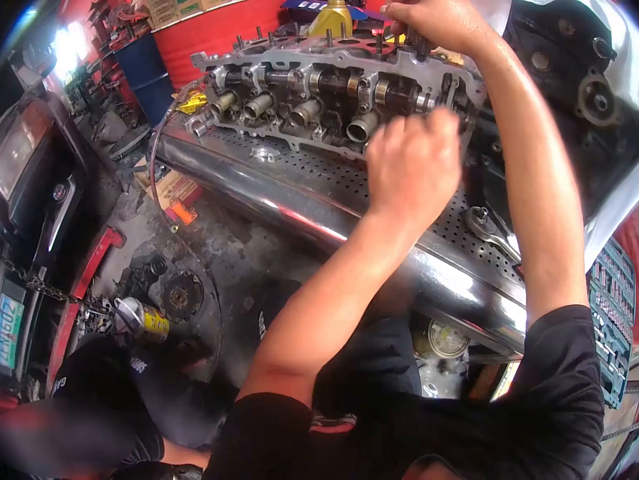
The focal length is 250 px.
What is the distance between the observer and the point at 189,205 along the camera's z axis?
1151mm

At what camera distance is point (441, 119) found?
0.177 metres

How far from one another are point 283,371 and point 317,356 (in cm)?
4.3

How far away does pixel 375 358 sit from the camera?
0.527 meters

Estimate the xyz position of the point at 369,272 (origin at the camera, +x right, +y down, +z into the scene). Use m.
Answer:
(0.048, 0.031, 0.232)

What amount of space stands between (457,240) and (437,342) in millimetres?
476

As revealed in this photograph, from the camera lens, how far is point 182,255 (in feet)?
3.407

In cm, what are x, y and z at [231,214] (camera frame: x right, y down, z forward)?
(-33.4, -9.8, 89.1)

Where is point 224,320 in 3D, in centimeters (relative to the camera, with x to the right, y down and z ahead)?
(-38.0, 31.5, 88.6)

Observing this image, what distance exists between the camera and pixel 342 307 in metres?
0.242

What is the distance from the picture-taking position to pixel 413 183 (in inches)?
7.60

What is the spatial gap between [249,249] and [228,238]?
11.5 cm

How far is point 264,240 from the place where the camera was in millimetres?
1062

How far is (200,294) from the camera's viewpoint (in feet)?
3.010

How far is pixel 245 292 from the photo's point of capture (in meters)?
0.938

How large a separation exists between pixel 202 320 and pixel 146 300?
345 mm
